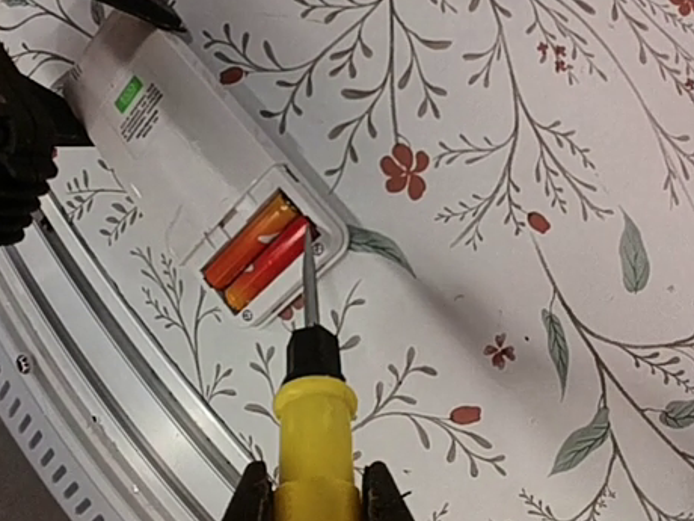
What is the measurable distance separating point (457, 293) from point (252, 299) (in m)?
0.071

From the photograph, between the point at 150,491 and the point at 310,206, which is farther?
the point at 150,491

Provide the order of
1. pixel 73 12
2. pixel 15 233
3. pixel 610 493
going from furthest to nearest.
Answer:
pixel 73 12 → pixel 610 493 → pixel 15 233

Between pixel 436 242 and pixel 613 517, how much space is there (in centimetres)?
12.5

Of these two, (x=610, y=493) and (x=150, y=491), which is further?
(x=150, y=491)

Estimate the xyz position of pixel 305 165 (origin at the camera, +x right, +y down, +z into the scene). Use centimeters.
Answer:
(-1.5, -3.4, 18.2)

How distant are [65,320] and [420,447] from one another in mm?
170

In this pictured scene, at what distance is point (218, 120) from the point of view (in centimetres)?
17.2

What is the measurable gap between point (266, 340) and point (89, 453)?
11.9 cm

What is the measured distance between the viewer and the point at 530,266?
16.4 cm

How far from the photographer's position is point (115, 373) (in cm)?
21.4

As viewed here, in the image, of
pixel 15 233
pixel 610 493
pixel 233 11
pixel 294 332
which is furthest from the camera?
pixel 233 11

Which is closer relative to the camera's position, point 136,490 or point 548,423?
point 548,423

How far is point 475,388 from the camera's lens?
0.172 m

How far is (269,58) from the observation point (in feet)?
0.602

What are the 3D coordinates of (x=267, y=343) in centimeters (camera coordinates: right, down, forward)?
(-3.0, 3.1, 19.2)

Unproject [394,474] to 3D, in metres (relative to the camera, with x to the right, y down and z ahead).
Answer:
(0.018, 0.080, 0.182)

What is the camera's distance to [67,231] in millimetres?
216

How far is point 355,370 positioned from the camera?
183 millimetres

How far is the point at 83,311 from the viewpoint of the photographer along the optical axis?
0.216 meters

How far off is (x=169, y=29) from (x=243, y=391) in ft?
0.477

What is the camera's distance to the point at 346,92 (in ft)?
0.579
